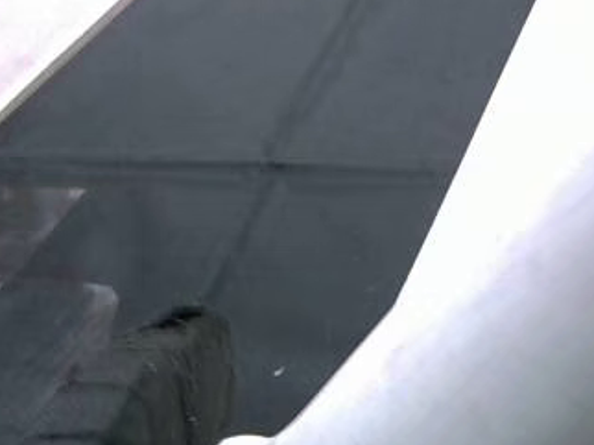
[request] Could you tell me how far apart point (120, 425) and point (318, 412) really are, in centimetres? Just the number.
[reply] 3.0
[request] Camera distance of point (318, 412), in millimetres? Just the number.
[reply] 93
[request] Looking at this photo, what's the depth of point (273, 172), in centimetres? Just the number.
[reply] 40.4
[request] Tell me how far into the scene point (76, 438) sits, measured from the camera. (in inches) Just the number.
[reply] 2.7
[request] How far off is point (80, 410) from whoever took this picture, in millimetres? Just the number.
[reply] 73
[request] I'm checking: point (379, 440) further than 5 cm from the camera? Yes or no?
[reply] yes
